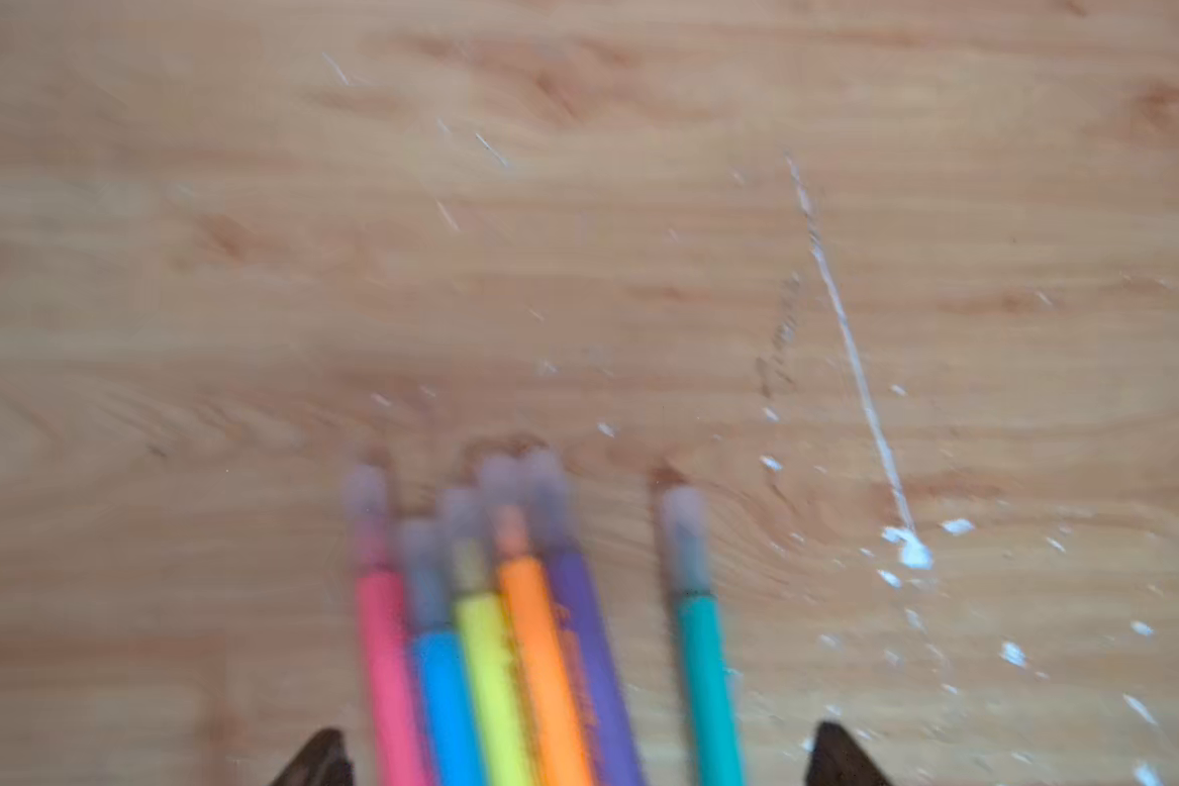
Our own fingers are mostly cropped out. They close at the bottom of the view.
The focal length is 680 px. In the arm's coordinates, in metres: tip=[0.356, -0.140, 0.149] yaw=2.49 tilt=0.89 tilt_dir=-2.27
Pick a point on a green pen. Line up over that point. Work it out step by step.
Green pen: at (712, 771)
Going straight down, the gripper lands at: (534, 736)
Gap right in the image ≈ 0.056 m
Gap up in the image ≈ -0.010 m
Image right, in the arm's axes = (cos(yaw), sin(yaw)) = (cos(2.49), sin(2.49)) = (-0.795, 0.606)
Image up, in the arm's axes = (-sin(yaw), cos(yaw)) = (-0.606, -0.795)
Move = gap right × image right + gap up × image up = 0.056 × (-0.795, 0.606) + (-0.010) × (-0.606, -0.795) = (-0.038, 0.042) m
Target = tip + move = (0.356, -0.140) + (-0.038, 0.042) = (0.318, -0.098) m
Distance to move = √((-0.038)² + 0.042²) = 0.057 m
Lined up before moving (within 0.02 m)? 0.057 ≥ 0.02, so no
